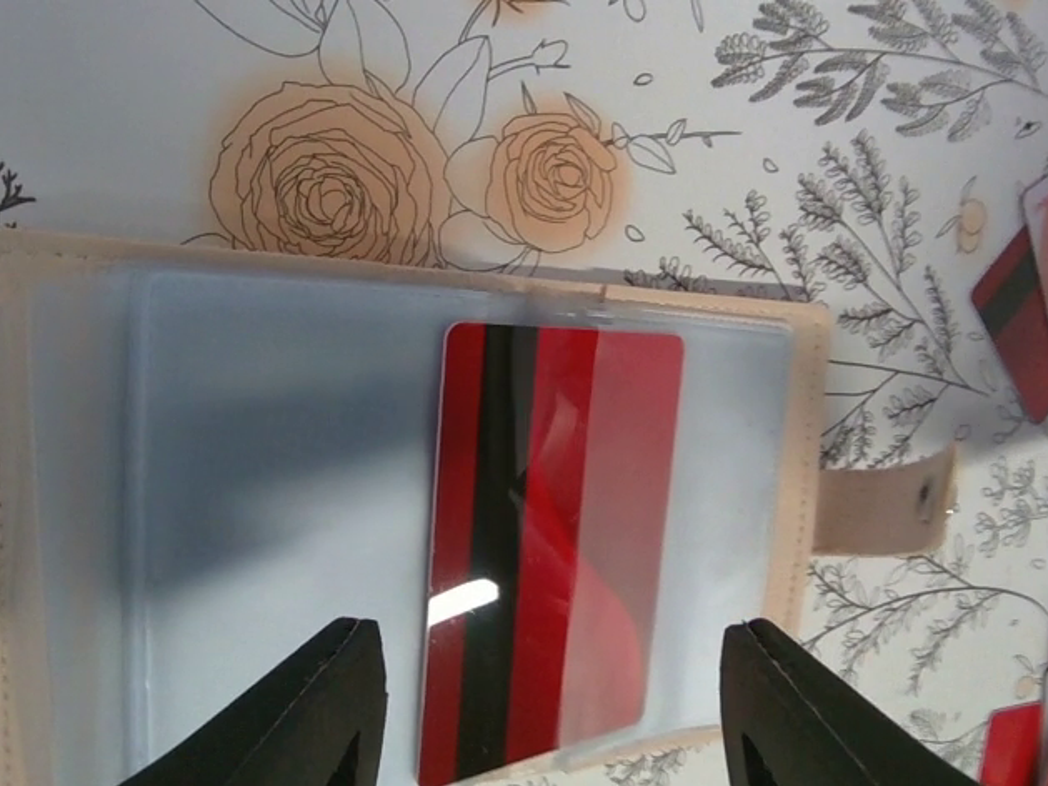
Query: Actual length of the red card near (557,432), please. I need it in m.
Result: 0.09
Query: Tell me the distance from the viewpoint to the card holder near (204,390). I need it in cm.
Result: 11
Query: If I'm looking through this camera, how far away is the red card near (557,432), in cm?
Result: 14
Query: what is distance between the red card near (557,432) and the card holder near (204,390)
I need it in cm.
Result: 6
